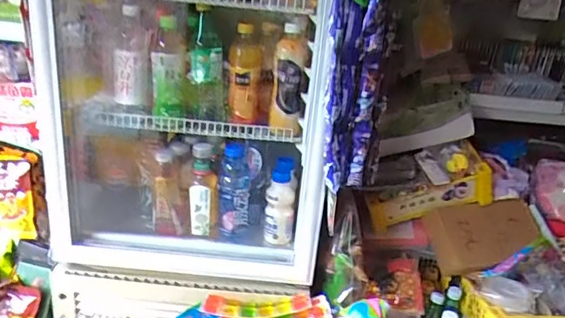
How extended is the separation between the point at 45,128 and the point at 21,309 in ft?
1.21

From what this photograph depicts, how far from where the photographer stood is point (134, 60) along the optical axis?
90.5 cm

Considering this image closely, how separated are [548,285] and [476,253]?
15.4cm

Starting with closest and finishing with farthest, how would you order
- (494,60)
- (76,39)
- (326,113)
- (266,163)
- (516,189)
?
1. (326,113)
2. (76,39)
3. (266,163)
4. (516,189)
5. (494,60)

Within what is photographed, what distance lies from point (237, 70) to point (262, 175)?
8.96 inches

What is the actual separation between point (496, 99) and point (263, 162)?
67.8 cm

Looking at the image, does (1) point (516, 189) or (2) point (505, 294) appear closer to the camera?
(2) point (505, 294)

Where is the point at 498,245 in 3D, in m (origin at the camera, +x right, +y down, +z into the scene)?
(0.487, 0.196, 1.104)

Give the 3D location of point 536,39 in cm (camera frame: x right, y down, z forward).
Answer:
(71.5, -33.7, 137.6)

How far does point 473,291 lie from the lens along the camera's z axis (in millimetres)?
1063

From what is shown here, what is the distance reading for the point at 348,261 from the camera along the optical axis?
90.5 centimetres

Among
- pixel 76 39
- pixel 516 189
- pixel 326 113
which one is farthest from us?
pixel 516 189

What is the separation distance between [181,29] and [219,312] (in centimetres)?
52.2

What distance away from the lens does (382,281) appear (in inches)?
40.87

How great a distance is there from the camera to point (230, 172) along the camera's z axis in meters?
1.00

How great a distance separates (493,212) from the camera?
112.2 cm

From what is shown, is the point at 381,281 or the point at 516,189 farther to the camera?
the point at 516,189

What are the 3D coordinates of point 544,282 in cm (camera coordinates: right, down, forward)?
(56.1, 26.4, 104.4)

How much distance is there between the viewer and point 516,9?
1245mm

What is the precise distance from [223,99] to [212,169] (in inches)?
5.82

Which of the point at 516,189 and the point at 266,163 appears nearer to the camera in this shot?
the point at 266,163

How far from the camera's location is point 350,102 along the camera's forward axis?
2.597ft

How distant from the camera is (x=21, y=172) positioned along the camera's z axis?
3.249 feet
